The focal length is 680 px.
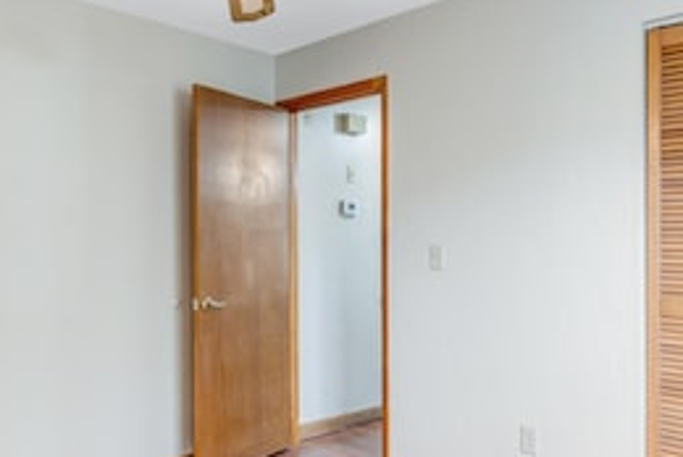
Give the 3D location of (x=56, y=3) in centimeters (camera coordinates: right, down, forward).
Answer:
(-134, -104, 321)

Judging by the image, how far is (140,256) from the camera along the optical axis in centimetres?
350

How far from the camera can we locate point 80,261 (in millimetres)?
3253

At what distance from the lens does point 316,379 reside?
4359 millimetres

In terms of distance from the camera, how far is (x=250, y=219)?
3814mm

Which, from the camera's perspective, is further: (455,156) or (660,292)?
(455,156)

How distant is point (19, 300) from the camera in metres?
3.02

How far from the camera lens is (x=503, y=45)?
308 centimetres

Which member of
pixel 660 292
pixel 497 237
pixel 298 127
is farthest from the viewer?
pixel 298 127

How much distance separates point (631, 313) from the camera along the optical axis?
2.64m

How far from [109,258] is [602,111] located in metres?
2.37

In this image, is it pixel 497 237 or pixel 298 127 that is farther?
pixel 298 127

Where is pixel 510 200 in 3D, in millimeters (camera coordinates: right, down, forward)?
(739, -113, 3017)

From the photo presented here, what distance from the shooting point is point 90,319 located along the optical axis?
328cm

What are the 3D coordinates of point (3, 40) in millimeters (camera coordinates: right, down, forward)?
(-1501, -825, 3025)

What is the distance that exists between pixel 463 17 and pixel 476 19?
0.25ft

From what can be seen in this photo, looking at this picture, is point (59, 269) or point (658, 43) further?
point (59, 269)

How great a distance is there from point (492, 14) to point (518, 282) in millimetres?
1206

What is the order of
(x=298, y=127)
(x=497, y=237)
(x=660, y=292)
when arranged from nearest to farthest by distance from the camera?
(x=660, y=292), (x=497, y=237), (x=298, y=127)

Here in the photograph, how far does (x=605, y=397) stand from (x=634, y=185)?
2.77 feet

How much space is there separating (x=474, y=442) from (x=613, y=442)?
0.66 m

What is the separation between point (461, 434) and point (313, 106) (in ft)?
6.59

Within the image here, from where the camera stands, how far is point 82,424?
10.5ft
